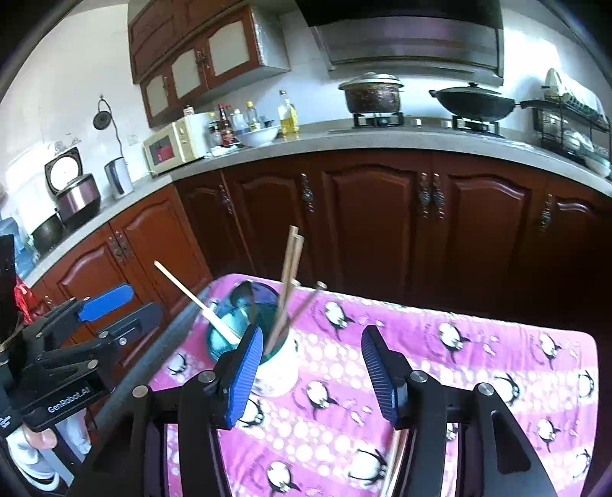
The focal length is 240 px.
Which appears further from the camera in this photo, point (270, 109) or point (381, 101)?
point (270, 109)

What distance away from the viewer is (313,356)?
376 mm

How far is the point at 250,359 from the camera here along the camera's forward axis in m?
0.100

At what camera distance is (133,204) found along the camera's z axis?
860mm

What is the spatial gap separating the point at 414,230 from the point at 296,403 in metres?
0.637

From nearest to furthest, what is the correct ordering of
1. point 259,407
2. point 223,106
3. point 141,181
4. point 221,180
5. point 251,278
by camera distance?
1. point 259,407
2. point 251,278
3. point 221,180
4. point 223,106
5. point 141,181

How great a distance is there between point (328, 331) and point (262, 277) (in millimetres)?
858

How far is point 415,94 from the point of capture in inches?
31.51

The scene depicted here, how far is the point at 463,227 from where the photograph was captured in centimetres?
62.6

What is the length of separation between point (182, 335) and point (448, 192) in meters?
1.404

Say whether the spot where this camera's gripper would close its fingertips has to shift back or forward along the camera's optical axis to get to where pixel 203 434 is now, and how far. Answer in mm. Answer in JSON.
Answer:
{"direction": "back", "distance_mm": 78}

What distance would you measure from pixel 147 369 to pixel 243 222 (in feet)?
3.140

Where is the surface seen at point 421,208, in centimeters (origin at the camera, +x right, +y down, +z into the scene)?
(35.4, -19.8, 65.9)

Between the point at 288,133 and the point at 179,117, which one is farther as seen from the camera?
the point at 179,117

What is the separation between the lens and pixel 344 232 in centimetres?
84.2

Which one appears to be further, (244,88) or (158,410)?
(244,88)

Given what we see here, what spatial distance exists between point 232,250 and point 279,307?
0.981 metres

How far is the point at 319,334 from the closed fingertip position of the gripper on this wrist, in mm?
275

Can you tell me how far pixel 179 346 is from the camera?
43.0cm

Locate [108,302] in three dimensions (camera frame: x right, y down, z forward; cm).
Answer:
(-17.4, 2.6, 14.9)

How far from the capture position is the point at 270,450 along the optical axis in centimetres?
25.3

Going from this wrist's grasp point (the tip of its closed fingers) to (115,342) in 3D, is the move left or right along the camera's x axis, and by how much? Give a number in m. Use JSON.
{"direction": "left", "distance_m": 0.116}

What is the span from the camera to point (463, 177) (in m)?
0.539

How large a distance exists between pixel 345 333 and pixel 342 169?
53.6 centimetres

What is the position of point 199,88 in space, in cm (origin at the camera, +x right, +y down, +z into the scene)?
(-61.1, -103.0, 91.8)

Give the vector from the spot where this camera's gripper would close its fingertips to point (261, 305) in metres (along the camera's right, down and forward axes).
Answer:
(-0.068, 0.011, 0.203)

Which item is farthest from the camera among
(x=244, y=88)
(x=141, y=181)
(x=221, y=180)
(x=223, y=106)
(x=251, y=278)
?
(x=141, y=181)
